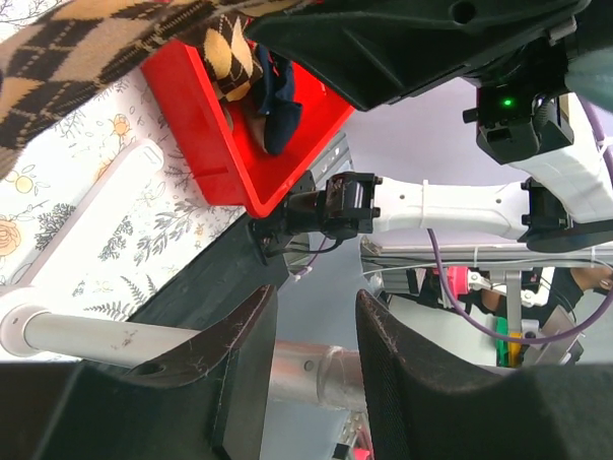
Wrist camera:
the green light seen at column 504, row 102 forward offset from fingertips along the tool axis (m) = 0.17
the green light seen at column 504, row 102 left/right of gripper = right
